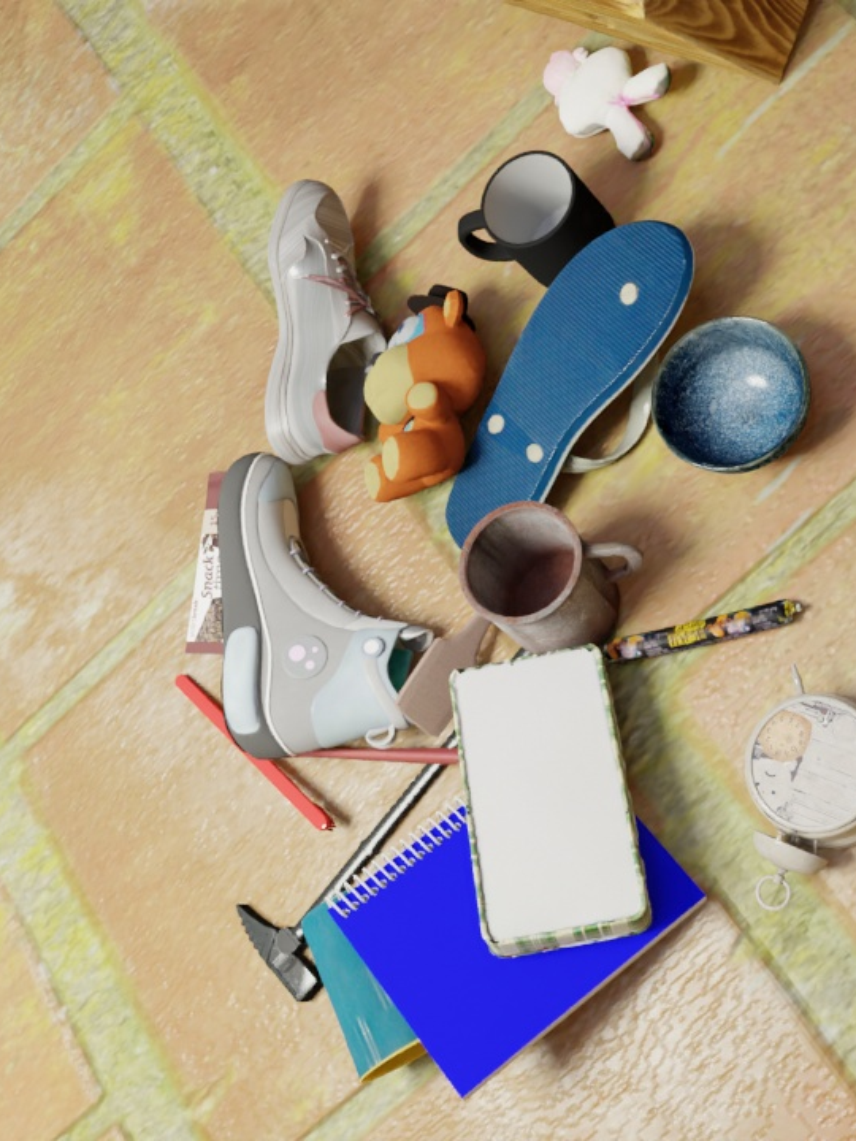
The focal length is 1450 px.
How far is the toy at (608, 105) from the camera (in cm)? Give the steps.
Edge pixels: (542, 83), (669, 83)
Real size across the line of sight ≈ 10.1 cm
Apparent size = 669 - 542 = 127 px
Distance = focal length × real size / apparent size = 1450 × 10.1 / 127 = 115.3 cm
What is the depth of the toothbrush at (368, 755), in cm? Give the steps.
Edge pixels: (297, 755), (459, 756)
Real size across the line of sight ≈ 12.5 cm
Apparent size = √((459 - 297)² + (756 - 755)²) = 162 px
Distance = focal length × real size / apparent size = 1450 × 12.5 / 162 = 111.9 cm
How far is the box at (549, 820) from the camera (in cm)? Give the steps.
Edge pixels: (519, 658), (570, 947)
Real size across the line of sight ≈ 20.3 cm
Apparent size = √((570 - 519)² + (947 - 658)²) = 293 px
Distance = focal length × real size / apparent size = 1450 × 20.3 / 293 = 100.5 cm
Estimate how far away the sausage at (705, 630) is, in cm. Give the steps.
Edge pixels: (606, 654), (806, 608)
Real size across the line of sight ≈ 14.6 cm
Apparent size = √((806 - 606)² + (654 - 608)²) = 205 px
Distance = focal length × real size / apparent size = 1450 × 14.6 / 205 = 103.3 cm
